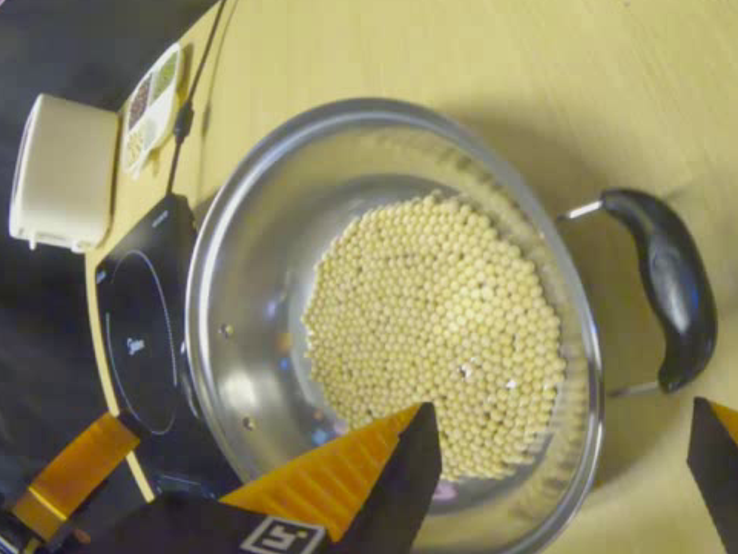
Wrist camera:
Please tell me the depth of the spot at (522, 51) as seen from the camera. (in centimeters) ~25.1 cm
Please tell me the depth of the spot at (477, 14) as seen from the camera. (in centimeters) ~27.3 cm
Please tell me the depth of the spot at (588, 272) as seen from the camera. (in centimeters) ~22.5 cm
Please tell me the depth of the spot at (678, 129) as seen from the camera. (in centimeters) ~19.2 cm
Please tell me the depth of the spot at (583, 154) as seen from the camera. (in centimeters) ~22.7 cm
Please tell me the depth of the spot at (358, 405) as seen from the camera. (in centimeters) ~32.6 cm
